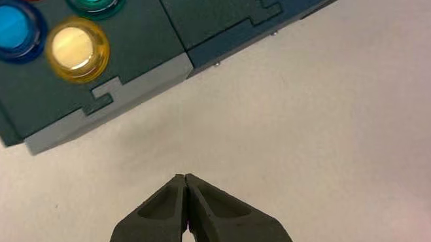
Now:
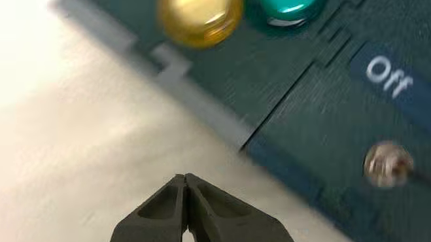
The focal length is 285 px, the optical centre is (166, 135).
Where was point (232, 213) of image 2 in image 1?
on the gripper
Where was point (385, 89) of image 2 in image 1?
out of view
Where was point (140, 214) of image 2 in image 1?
on the gripper
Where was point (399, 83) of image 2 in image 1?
out of view
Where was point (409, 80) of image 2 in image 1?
out of view
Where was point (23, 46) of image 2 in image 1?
out of view
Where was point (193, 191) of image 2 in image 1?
on the gripper
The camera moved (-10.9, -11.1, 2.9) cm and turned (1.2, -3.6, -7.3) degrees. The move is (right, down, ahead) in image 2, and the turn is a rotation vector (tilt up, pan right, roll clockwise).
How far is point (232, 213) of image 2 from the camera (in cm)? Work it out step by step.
In image 1: it moves with the camera, so can't triangulate
Estimated depth ≈ 9.3 cm
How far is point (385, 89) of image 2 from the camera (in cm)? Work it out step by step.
In image 1: out of view, so can't triangulate
Estimated depth ≈ 11.7 cm
